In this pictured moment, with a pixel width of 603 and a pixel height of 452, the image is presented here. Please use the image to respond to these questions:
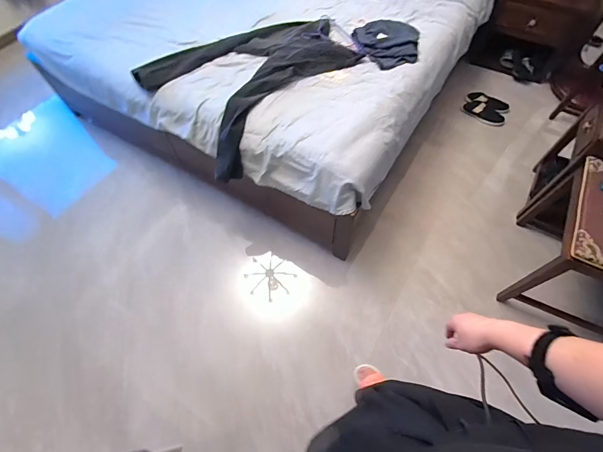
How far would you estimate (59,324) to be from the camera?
4.368 feet

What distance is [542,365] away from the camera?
39.4 cm

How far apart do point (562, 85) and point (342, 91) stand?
180.2 centimetres

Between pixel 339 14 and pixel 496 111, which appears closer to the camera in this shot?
pixel 339 14

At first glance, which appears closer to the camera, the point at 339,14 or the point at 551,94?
the point at 339,14

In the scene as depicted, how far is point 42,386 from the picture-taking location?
4.044 ft

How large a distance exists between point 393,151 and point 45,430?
175.0 centimetres

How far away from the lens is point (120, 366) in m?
1.280

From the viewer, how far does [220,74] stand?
1.342 m

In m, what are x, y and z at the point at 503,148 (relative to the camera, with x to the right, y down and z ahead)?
(1.345, -0.515, 2.052)

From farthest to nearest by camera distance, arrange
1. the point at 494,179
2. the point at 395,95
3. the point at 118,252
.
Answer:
1. the point at 494,179
2. the point at 118,252
3. the point at 395,95

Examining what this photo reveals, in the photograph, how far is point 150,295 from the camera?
56.63 inches

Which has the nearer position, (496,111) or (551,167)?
(551,167)

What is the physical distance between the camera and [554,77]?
205.7 centimetres

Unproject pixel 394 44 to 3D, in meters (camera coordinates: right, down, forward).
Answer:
(0.414, -0.805, 1.369)

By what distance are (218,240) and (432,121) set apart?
158.8cm

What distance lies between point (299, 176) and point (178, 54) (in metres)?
0.730

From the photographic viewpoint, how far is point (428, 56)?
1417 millimetres

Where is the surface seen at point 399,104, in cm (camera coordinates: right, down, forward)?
(40.4, -50.3, 127.3)

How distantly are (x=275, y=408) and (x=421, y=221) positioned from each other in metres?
1.156

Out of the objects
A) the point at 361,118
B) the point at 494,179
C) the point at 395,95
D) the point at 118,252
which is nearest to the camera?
the point at 361,118

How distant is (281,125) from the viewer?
1.203 meters

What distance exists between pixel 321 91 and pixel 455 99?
1221 mm
